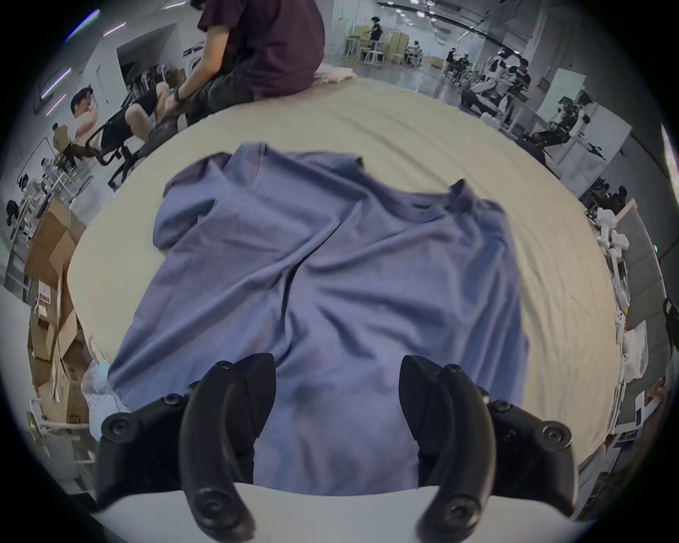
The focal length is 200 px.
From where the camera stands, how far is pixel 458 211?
9.20 inches

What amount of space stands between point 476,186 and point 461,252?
0.18m

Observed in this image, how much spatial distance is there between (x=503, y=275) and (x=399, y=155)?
0.787 feet

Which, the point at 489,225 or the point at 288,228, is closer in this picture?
the point at 288,228

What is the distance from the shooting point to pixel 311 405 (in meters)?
0.13

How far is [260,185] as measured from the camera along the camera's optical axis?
0.21 metres

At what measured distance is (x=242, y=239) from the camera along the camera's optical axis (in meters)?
0.18

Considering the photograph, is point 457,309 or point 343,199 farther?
point 343,199

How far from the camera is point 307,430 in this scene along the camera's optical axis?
0.12 meters

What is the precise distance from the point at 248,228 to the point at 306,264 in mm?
69

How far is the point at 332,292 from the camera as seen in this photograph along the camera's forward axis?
175mm

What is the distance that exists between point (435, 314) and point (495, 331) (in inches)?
3.44

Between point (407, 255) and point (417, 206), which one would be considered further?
point (417, 206)

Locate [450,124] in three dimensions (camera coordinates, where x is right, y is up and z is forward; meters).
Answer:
(0.321, 0.429, 0.419)

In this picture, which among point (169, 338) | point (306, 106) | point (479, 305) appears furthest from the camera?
point (306, 106)

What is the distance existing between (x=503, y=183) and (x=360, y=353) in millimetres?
451

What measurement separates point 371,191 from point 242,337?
205 mm

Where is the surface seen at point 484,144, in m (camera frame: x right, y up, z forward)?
(0.412, 0.365, 0.397)

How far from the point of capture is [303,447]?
4.50 inches

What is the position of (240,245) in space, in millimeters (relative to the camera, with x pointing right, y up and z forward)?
(-96, 25, 177)

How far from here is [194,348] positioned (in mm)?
144

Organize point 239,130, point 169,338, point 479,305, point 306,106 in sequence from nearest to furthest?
point 169,338, point 479,305, point 239,130, point 306,106

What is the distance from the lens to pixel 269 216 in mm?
190
